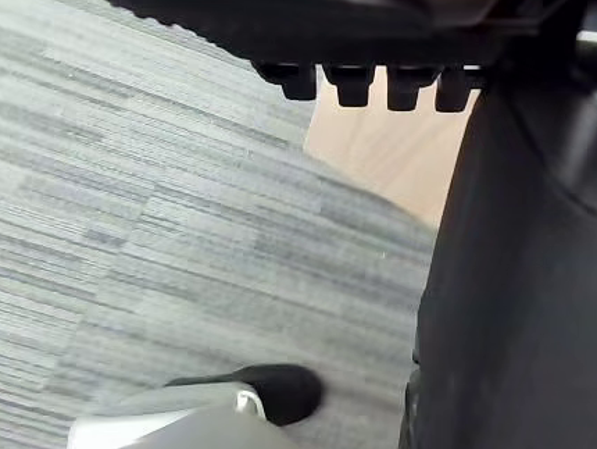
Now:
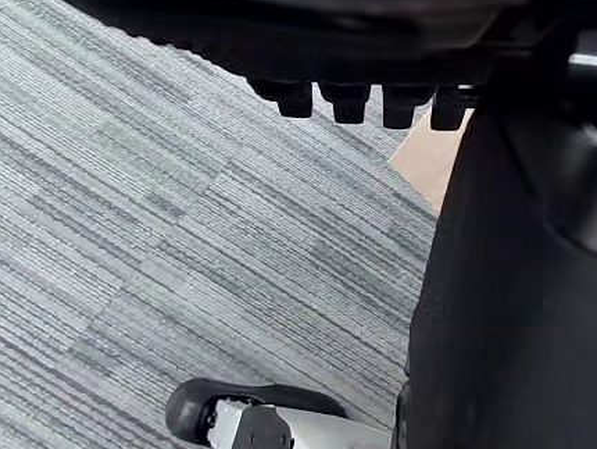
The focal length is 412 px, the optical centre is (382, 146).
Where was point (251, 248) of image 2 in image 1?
[197, 256]
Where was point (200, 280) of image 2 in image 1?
[155, 296]
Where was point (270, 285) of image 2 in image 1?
[222, 284]
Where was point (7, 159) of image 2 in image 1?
out of view
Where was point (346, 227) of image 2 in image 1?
[281, 217]
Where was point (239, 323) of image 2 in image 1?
[201, 324]
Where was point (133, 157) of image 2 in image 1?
[62, 203]
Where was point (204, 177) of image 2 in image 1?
[136, 204]
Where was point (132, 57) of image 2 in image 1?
[38, 111]
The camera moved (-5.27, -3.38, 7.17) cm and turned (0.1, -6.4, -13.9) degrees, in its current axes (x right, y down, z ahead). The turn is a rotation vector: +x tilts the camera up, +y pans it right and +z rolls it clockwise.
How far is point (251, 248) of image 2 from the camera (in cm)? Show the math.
Same point in image 1: (197, 256)
Lens distortion: small
Without the rotation = (197, 256) rotated by (-0.1, 6.4, 13.9) degrees = (230, 212)
Shift in y = 212 - 248 = -36 px
Pixels from centre = 212 - 146 = 66 px
Depth = (focal length * move down - pixels from centre * move ahead) / shift = (412 * (-3.38) - 66 * 7.17) / (-36) = (-1392.56 - 473.22) / (-36) = -1865.78 / (-36) = 51.8 cm
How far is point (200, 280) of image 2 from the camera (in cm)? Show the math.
Same point in image 1: (155, 296)
Lens distortion: small
Without the rotation = (155, 296) rotated by (-0.1, 6.4, 13.9) degrees = (184, 238)
Shift in y = 238 - 280 = -42 px
Pixels from centre = 238 - 146 = 92 px
Depth = (focal length * move down - pixels from centre * move ahead) / shift = (412 * (-3.38) - 92 * 7.17) / (-42) = (-1392.56 - 659.64) / (-42) = -2052.2 / (-42) = 48.9 cm
